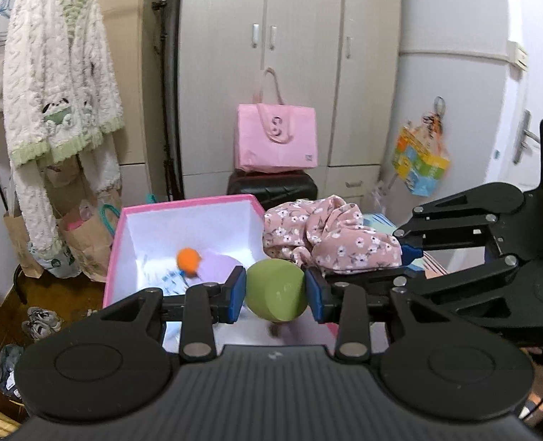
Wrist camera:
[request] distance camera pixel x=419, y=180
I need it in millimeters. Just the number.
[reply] 954
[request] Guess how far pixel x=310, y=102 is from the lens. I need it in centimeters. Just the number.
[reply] 108.1
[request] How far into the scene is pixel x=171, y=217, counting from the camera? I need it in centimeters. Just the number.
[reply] 38.7
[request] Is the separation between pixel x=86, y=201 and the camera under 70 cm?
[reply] no
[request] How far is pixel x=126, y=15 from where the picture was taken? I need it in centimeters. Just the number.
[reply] 73.8
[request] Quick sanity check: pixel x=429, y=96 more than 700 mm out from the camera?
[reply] yes
